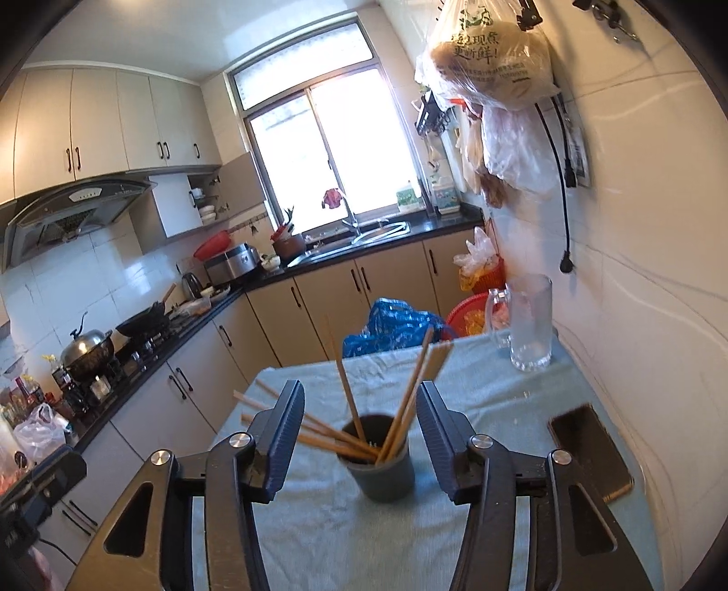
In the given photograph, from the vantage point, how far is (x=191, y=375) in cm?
110.6

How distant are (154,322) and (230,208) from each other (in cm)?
119.6

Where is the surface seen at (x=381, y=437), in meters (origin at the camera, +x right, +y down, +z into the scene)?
(0.027, 0.150, 0.316)

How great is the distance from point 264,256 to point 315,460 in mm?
1928

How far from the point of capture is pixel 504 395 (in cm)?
39.2

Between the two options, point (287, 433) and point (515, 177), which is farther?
point (515, 177)

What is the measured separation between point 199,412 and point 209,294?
809mm

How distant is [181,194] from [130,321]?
0.923 metres

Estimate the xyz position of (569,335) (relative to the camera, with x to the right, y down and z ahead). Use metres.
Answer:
(0.571, 0.059, 0.600)

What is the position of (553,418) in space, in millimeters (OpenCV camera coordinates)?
(277, 149, 307)

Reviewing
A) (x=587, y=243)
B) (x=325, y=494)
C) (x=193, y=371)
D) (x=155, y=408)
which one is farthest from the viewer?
(x=193, y=371)

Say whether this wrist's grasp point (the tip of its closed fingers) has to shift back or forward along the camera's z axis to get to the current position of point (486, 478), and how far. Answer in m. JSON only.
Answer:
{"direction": "back", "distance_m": 0.068}

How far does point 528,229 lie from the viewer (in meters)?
0.729

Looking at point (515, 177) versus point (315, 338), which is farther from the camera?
point (315, 338)

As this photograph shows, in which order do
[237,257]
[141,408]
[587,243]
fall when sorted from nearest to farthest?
[587,243] → [141,408] → [237,257]

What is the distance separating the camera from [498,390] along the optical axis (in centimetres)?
40.7

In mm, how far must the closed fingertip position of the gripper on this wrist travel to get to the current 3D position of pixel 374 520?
267

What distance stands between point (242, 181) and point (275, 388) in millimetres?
1860

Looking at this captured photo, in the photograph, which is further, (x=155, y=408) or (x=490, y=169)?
(x=155, y=408)

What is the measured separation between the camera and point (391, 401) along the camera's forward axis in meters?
0.474

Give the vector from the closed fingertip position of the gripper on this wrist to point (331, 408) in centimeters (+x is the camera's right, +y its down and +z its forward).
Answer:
(-5.3, 14.1, 37.3)

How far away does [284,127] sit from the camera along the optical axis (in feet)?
5.760

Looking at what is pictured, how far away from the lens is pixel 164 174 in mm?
1295

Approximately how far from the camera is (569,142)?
1.133 feet

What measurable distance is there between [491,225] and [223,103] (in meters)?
2.181

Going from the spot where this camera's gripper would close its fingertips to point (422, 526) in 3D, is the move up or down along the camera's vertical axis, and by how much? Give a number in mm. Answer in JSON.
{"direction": "down", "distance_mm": 213}

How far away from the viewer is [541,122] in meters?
0.390
